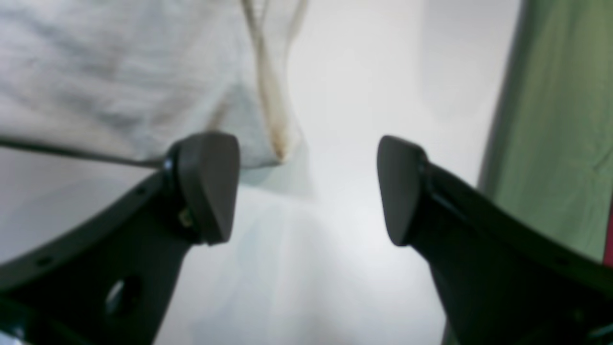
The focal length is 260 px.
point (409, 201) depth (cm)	8.0
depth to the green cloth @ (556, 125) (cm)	23.8
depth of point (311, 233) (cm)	18.5
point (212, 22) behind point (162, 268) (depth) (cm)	8.6
